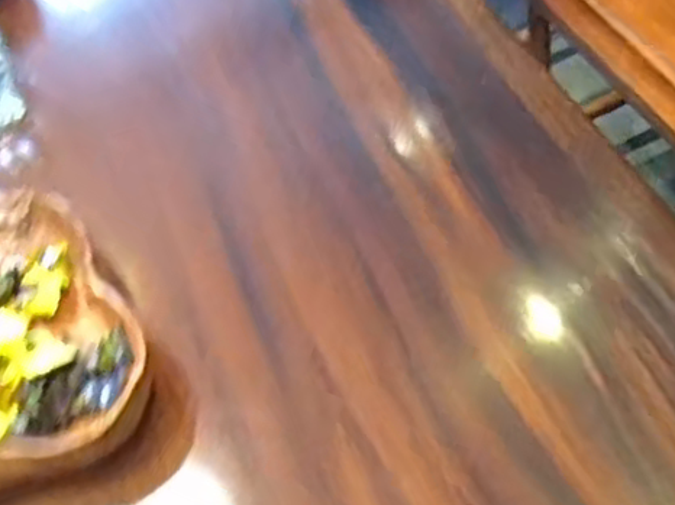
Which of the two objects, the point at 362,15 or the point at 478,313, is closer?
the point at 478,313

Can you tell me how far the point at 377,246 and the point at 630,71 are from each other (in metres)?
0.604

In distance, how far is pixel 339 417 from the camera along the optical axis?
21.18 inches

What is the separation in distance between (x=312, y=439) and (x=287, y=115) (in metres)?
0.266

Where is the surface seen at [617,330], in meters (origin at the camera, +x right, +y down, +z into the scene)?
(0.168, 0.047, 0.526)

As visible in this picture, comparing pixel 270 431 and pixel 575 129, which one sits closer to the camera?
pixel 270 431

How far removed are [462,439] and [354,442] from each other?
63 millimetres

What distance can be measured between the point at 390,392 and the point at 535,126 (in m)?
0.233

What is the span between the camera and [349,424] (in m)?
0.534

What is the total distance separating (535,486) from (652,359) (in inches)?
4.04

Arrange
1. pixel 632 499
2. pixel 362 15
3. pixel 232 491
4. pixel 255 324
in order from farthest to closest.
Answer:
1. pixel 362 15
2. pixel 255 324
3. pixel 232 491
4. pixel 632 499

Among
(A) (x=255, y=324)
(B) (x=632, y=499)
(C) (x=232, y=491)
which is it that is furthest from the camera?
(A) (x=255, y=324)

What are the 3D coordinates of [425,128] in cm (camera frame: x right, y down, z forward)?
(6.5, -9.2, 66.1)

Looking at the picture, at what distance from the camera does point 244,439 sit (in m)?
0.547

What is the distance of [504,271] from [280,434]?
172 millimetres

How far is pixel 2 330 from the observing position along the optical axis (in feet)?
1.907

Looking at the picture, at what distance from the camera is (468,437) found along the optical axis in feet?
1.670

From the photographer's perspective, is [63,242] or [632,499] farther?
[63,242]

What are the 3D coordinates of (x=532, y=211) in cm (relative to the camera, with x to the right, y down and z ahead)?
(13.2, -2.7, 59.8)

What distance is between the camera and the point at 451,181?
0.629 m

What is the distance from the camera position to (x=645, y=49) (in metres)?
1.094

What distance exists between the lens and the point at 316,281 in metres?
0.599

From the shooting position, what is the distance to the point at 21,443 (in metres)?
0.532
